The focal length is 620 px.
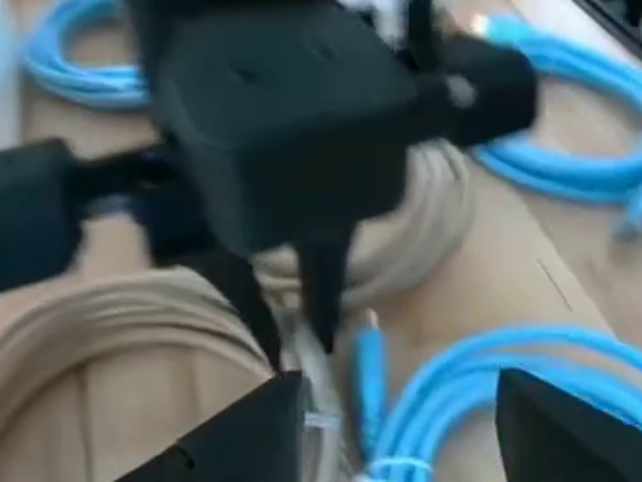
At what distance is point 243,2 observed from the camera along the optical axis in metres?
0.166

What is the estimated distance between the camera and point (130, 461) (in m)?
0.228

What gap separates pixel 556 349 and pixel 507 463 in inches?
6.93

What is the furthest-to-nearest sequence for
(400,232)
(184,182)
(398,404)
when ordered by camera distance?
(400,232), (398,404), (184,182)

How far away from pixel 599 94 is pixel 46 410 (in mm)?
344

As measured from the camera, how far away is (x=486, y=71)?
192mm

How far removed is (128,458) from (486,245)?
18.5cm

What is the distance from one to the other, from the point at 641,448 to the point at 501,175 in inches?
10.81

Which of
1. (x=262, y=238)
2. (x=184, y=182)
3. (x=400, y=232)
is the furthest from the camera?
(x=400, y=232)

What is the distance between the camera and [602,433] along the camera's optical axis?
2.93 inches

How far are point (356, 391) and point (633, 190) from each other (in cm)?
18.8

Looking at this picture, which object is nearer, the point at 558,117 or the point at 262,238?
the point at 262,238

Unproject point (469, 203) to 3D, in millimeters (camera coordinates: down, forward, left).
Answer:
(-19, 317, -76)

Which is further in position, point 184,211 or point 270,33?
point 184,211

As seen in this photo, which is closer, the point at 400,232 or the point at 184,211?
the point at 184,211

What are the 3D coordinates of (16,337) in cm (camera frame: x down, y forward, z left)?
(4.1, 25.9, 12.7)

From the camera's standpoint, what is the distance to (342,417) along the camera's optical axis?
0.776ft

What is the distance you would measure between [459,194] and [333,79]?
0.645 feet

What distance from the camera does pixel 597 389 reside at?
0.228m

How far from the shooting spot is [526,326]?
266mm

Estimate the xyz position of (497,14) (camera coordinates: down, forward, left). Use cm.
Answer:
(-16.0, 44.7, -12.6)

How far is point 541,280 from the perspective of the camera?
0.283m

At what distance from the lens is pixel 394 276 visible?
0.282 meters
